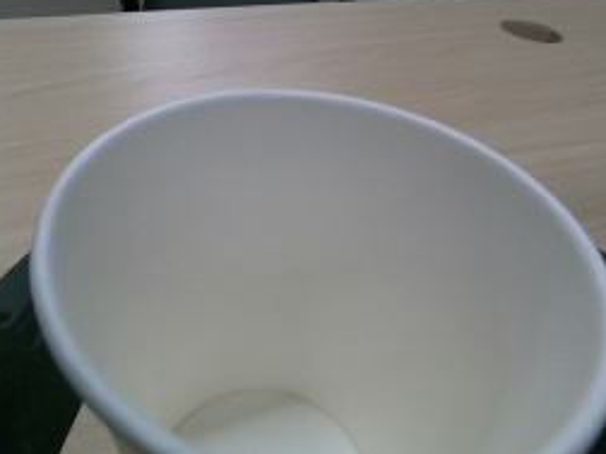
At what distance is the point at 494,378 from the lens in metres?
0.083

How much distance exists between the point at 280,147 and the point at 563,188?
0.210 metres

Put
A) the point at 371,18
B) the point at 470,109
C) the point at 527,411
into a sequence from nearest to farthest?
the point at 527,411 < the point at 470,109 < the point at 371,18

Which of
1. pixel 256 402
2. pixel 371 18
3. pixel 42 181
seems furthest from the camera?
pixel 371 18

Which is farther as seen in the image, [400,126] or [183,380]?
[183,380]

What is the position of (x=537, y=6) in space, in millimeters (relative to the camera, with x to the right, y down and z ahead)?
(215, -204, 497)

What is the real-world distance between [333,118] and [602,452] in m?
0.064

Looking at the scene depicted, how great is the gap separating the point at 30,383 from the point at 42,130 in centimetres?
20.5

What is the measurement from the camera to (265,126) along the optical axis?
0.092m

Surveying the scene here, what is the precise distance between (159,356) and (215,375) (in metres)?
0.029

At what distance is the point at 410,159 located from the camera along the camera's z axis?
9.2cm

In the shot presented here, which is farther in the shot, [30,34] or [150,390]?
[30,34]

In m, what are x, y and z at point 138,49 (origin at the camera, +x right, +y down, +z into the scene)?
(-0.103, -0.111, 0.315)

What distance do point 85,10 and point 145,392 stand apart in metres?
1.418

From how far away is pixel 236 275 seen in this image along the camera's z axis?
0.103m

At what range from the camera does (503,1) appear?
1.620ft

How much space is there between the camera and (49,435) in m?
0.069

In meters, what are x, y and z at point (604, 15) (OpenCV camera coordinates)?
(0.274, -0.194, 0.498)

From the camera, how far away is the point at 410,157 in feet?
0.302

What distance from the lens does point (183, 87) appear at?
0.936 feet

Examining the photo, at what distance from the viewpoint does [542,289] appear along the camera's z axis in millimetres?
79

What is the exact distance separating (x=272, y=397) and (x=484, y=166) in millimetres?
83
